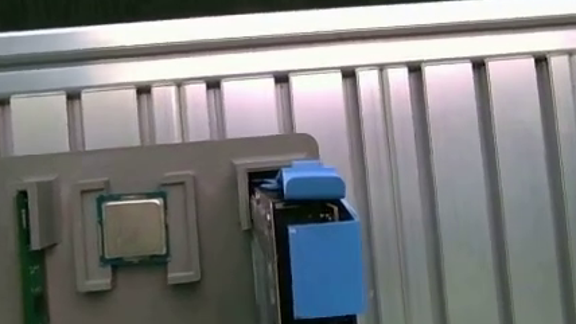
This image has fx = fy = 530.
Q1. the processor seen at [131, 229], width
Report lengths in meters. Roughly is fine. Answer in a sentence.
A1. Edge to edge, the processor seen at [131, 229] spans 0.03 m.

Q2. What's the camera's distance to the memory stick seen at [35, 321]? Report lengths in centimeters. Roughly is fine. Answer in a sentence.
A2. The depth of the memory stick seen at [35, 321] is 27 cm.

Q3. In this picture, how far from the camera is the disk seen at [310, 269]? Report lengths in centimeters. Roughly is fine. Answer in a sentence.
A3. Seen from the camera, the disk seen at [310, 269] lies at a depth of 15 cm.

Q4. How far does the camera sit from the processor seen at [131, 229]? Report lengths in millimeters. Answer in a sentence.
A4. The range from the camera to the processor seen at [131, 229] is 279 mm.

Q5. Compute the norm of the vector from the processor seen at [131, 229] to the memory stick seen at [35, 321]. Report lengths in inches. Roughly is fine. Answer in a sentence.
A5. A string stretched from the processor seen at [131, 229] to the memory stick seen at [35, 321] would measure 3 in.

